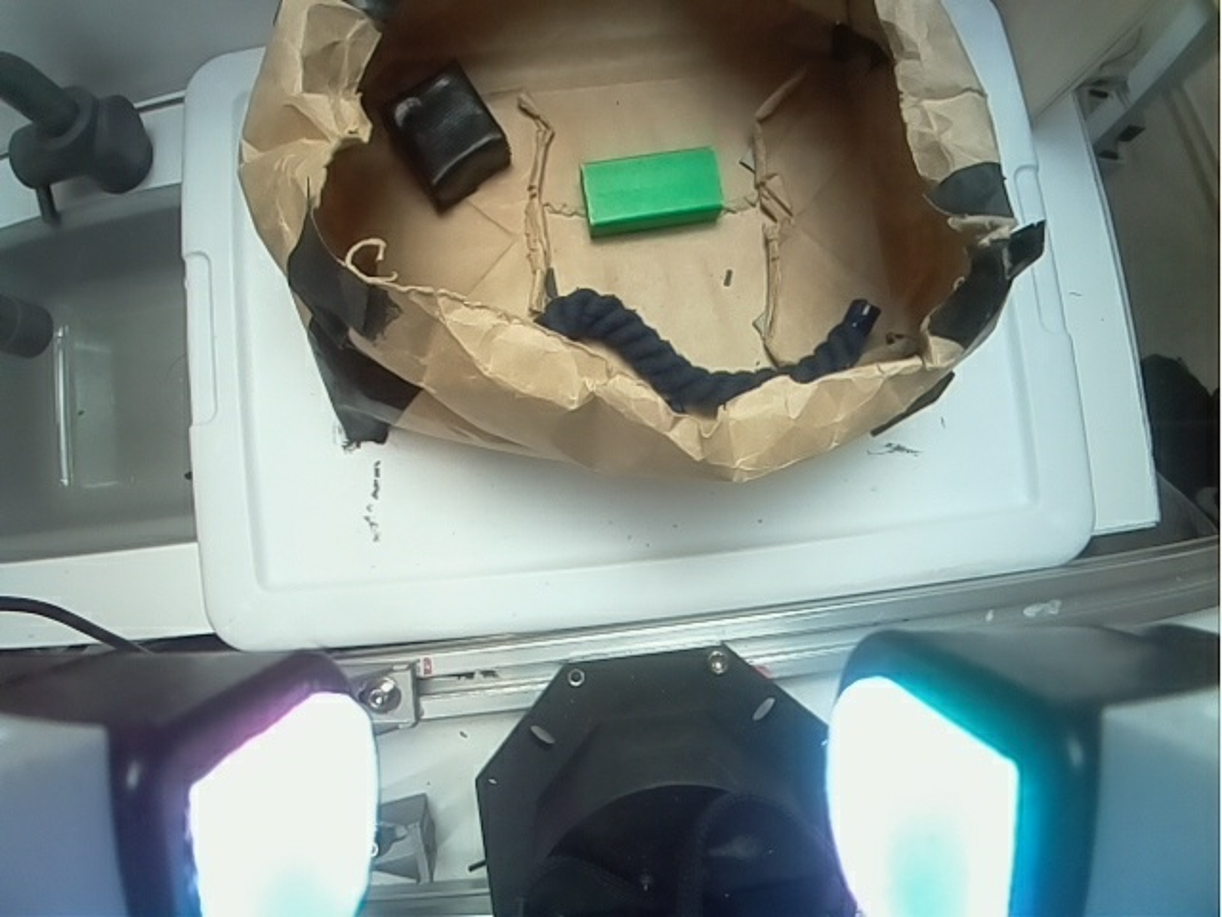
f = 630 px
Input: How long is the green block from one end to the other?
Output: around 6.1 centimeters
Input: Find the true width of the green block.
Output: around 3.3 centimeters
Input: Estimate the black box's real width, not how big it looks in the image.
Output: around 4.2 centimeters
Input: What's the camera depth reading for the green block?
Output: around 27.8 centimeters
Input: between the black box and the brown paper bowl which is further from camera
Output: the black box
Input: Straight-line distance, the black box at pixel (447, 132) to the white tray at pixel (631, 553)?
Output: around 20.4 centimeters
